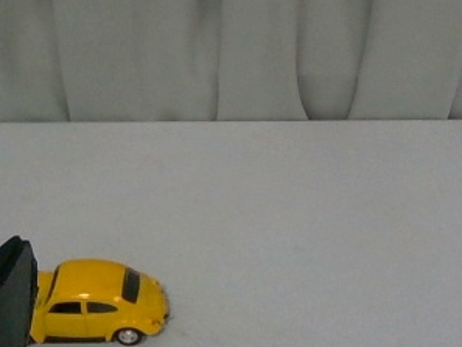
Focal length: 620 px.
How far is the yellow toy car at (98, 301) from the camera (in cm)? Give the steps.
Physical size ≈ 5.0 cm
Opposite edges: (98, 341), (99, 260)
Size in pixels = √((99 − 98)² + (341 − 260)²) = 81 px
Depth = focal length × physical size / size in pixels = 620 × 5.0 / 81 = 38.3 cm
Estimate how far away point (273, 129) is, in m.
0.620
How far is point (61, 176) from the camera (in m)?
0.557
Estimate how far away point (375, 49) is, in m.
0.570
